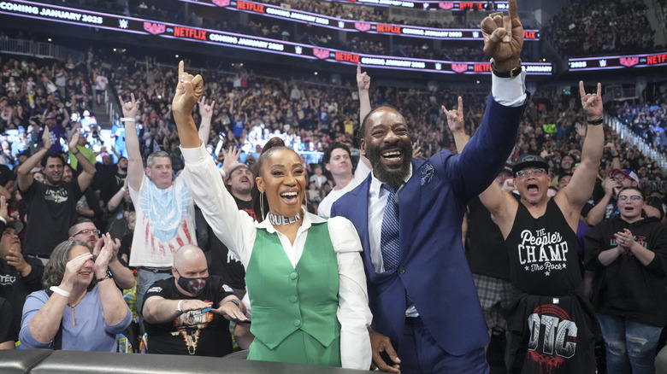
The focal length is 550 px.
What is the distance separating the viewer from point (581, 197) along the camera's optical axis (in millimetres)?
3240

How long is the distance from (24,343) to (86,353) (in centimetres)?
172

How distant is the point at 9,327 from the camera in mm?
3223

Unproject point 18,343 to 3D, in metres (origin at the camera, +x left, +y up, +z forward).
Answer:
(1.97, -0.98, 3.42)

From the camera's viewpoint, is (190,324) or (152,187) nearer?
(190,324)

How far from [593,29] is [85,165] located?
24.7m

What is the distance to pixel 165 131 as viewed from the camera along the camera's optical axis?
1274 cm

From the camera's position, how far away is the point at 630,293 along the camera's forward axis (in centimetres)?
384

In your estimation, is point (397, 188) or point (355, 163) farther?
point (355, 163)

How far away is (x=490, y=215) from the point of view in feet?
14.0

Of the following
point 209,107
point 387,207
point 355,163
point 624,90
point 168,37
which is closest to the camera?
point 387,207

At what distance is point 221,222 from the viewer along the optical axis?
1884 mm

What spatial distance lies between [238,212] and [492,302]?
2833mm

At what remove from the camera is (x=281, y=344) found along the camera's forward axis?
1.82m

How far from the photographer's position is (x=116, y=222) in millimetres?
5723

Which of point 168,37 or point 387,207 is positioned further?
point 168,37

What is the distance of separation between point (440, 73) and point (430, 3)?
13.6ft

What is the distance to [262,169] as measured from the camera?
80.6 inches

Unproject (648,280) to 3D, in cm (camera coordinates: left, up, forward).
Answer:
(-223, -66, 386)

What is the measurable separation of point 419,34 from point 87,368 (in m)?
24.5

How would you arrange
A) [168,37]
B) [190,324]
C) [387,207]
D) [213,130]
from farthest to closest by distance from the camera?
[168,37]
[213,130]
[190,324]
[387,207]

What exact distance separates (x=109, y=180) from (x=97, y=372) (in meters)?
5.19

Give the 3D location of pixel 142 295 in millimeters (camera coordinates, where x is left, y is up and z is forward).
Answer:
(1443, -823, 4121)
